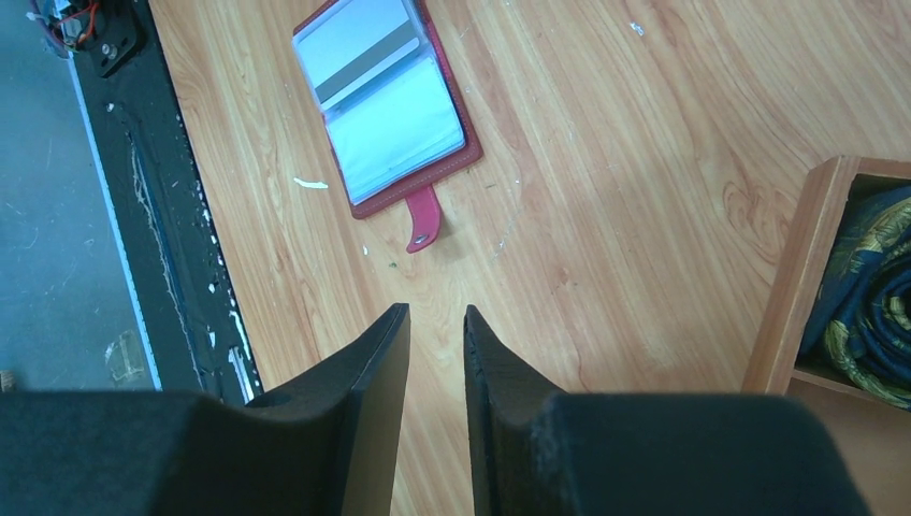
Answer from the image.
Q: Is it at most 0.3 meters in a straight line from the gripper's fingertips to the card holder at (387, 102)? (yes/no)
A: Yes
Q: Name the horizontal direction in the image that the dark blue patterned cloth at (859, 290) should be moved to align with the gripper.
A: left
Q: Thinking about the card holder at (387, 102), would the dark blue patterned cloth at (859, 290) need to go farther away from the camera or closer to the camera to end up in the same spot?
A: farther
Q: To reach the dark blue patterned cloth at (859, 290), which vertical direction in the picture must the card holder at (387, 102) travel?
A: down
